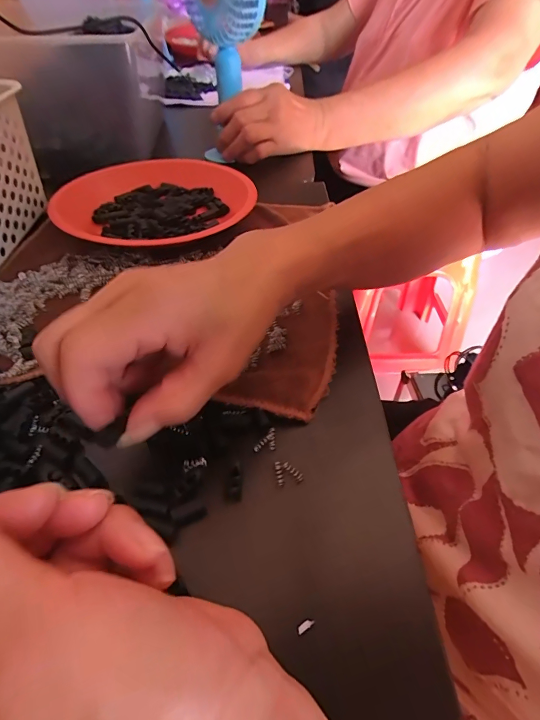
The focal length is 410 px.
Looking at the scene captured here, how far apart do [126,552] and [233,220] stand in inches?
11.80

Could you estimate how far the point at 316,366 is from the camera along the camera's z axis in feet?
0.928

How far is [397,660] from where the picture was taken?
0.963ft

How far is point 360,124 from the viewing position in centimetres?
55.8

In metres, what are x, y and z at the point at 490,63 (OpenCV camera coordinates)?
(0.292, -0.393, 0.537)

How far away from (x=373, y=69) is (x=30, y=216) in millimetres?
724

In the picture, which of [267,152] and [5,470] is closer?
[5,470]

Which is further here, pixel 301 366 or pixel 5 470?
pixel 301 366

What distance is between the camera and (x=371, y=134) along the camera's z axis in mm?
572

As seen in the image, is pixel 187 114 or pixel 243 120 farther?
pixel 187 114

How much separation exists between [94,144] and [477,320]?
103.1 centimetres

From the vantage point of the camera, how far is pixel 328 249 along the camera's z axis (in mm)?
244

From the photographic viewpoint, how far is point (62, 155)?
0.508m

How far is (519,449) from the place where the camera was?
0.199 metres

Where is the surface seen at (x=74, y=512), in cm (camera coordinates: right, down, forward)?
(-6.9, 5.4, 14.3)

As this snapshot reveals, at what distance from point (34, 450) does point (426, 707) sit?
30.1 centimetres

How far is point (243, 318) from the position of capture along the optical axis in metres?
0.200

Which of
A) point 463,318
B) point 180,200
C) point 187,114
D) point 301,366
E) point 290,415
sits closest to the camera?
point 290,415

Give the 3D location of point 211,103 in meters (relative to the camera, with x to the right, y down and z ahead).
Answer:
(-0.108, -0.472, 0.747)

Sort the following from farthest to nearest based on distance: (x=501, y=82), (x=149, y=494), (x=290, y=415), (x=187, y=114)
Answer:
(x=187, y=114), (x=501, y=82), (x=290, y=415), (x=149, y=494)

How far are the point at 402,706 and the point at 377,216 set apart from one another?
1.076 feet

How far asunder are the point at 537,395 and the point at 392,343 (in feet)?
4.848

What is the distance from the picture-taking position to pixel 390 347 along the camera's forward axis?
162.3 centimetres
